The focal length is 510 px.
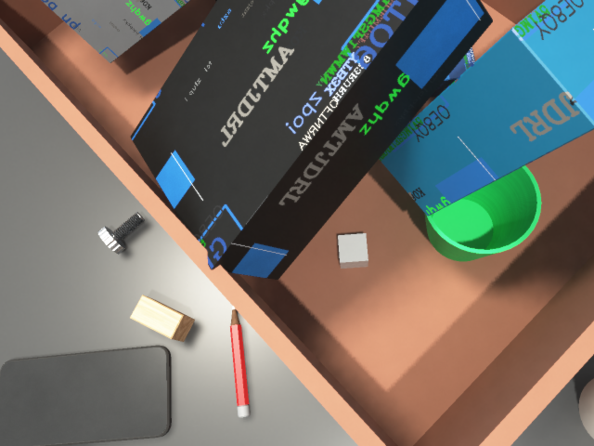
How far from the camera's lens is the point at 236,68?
0.331m

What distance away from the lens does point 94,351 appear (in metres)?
0.473

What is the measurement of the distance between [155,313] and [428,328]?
23.8cm

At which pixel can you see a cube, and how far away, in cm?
(353, 251), 45.1 cm

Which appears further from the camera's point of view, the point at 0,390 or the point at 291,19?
the point at 0,390

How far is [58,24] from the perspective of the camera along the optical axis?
595 millimetres

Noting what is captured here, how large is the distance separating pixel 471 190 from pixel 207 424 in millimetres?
301

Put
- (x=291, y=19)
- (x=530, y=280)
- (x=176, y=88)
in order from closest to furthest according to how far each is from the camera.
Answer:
1. (x=291, y=19)
2. (x=176, y=88)
3. (x=530, y=280)

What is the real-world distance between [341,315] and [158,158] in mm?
211

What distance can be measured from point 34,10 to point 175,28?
152mm

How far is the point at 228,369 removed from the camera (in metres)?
0.461

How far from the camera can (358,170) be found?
12.76 inches

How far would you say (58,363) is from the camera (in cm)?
47.2

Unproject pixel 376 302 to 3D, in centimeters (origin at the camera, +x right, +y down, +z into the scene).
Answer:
(7.1, 7.1, 46.0)

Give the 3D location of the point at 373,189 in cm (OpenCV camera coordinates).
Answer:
(7.3, -3.2, 49.2)

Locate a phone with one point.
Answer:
(84, 398)

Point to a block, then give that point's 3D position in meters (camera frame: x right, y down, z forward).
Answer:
(162, 319), at (-0.116, 0.083, 0.446)

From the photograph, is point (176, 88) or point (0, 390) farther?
point (0, 390)

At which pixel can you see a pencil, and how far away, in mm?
(239, 366), 451 mm

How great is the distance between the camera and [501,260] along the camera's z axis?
458mm

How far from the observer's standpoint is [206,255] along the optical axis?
31.5 centimetres
